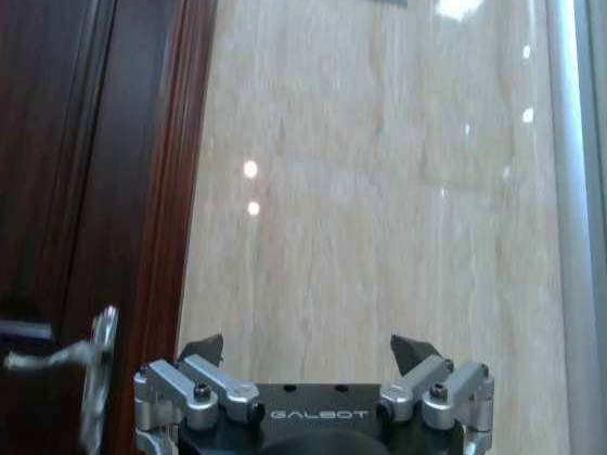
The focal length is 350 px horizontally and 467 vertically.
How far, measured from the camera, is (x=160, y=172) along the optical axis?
0.452m

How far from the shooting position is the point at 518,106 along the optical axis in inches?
24.83

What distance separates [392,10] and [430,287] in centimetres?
37.6

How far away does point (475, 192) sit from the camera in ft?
1.938

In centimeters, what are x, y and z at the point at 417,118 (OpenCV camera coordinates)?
(19.1, -13.8, 60.3)

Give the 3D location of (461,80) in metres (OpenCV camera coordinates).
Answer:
(0.274, -0.193, 0.626)

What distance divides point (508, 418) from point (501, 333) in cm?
9.2

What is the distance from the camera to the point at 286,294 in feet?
1.728

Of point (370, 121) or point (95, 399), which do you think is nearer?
point (95, 399)

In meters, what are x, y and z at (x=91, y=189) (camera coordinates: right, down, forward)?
(-0.331, -0.045, 0.531)

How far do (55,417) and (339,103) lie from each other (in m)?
0.561

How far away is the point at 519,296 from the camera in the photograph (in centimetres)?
56.4

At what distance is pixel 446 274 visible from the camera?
55.6 cm

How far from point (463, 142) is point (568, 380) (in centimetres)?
31.6

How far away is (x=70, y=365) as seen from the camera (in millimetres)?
493

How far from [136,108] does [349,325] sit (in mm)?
424

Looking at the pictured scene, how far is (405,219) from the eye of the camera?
570 mm

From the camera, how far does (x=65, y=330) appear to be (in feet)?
1.638

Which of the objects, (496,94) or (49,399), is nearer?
(49,399)

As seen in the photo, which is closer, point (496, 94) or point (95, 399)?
point (95, 399)

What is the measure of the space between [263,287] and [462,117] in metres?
0.401
